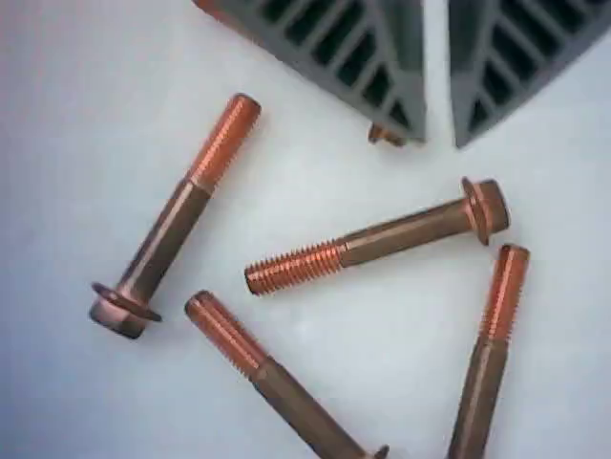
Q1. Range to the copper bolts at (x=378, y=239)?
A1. 25.4 cm, roughly.

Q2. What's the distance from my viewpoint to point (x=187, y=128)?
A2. It's 28.0 cm away.

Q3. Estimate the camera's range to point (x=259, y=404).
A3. I'd say 27.5 cm.

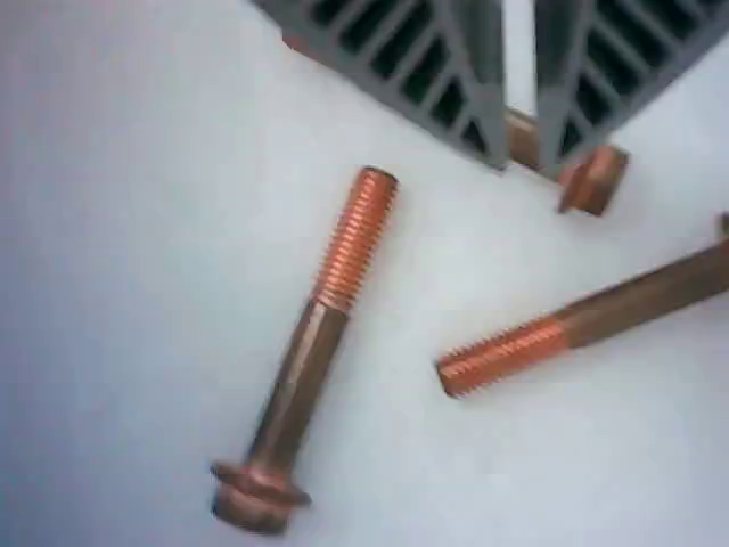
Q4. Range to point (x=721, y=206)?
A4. 24.3 cm, roughly.

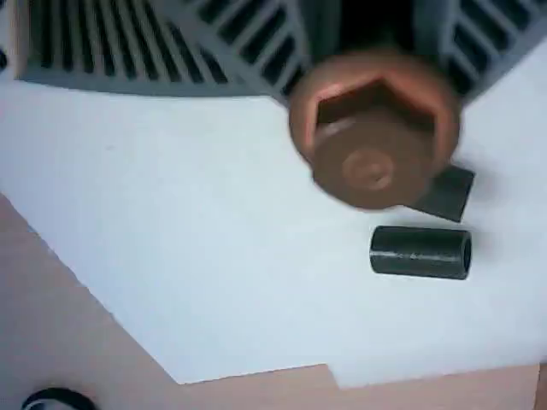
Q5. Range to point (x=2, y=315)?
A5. 21.1 cm, roughly.

